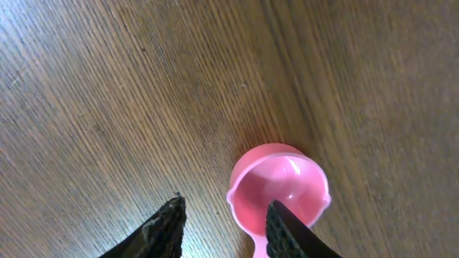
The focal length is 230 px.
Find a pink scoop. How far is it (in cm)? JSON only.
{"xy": [276, 174], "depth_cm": 12.8}
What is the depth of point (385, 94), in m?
0.127
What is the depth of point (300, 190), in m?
0.122
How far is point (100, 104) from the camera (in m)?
0.112
